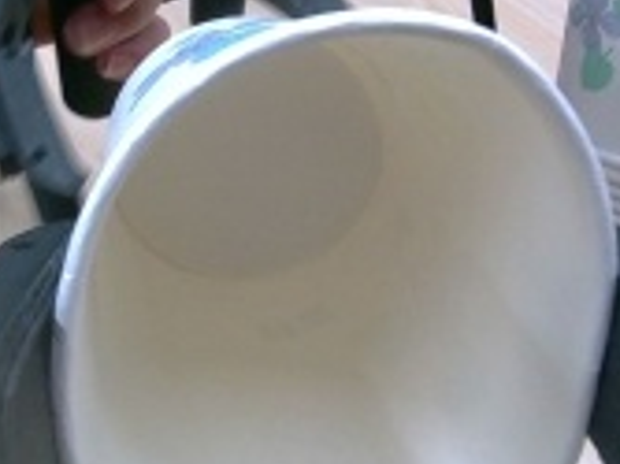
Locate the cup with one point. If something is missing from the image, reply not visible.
[328, 339]
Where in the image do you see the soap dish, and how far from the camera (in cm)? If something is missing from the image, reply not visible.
not visible
